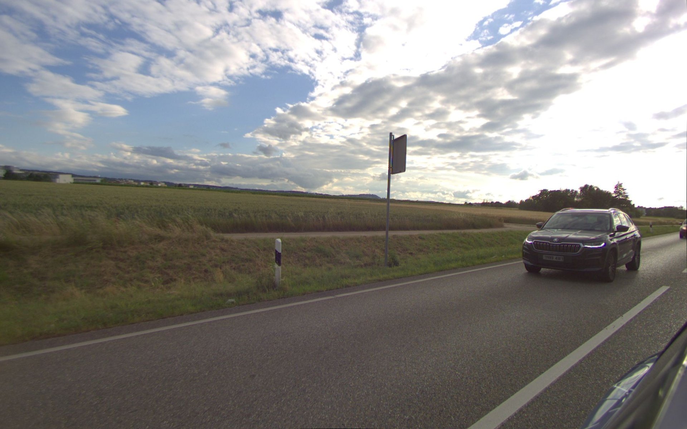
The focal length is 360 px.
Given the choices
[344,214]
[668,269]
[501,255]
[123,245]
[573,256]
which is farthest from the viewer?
[344,214]

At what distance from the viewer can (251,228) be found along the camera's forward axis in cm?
1490

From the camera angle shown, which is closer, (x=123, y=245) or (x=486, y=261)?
(x=123, y=245)

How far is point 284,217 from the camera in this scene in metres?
17.5

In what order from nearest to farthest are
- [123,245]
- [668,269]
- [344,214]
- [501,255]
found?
1. [123,245]
2. [668,269]
3. [501,255]
4. [344,214]

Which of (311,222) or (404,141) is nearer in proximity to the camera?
(404,141)

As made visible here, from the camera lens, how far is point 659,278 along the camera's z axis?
833 cm

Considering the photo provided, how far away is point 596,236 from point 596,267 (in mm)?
652

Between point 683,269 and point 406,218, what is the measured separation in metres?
13.1

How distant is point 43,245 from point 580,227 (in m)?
13.3

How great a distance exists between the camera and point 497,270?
9.24 metres

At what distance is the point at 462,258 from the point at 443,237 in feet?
16.7

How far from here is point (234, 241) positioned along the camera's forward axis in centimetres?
1075

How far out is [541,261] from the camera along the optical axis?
8469 mm

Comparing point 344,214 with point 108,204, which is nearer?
point 108,204

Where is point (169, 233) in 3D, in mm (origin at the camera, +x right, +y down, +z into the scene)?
(-4627, 610, 9705)

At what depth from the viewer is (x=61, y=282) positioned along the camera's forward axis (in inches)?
276

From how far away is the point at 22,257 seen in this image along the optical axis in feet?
23.9

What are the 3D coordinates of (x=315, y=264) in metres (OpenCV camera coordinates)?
(-0.71, 1.57, 10.64)

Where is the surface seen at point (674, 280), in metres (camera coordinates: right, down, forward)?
(7.64, 1.53, 8.09)

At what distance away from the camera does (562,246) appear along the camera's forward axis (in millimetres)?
8184

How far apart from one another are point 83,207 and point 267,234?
7016mm

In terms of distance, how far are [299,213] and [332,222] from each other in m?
1.86
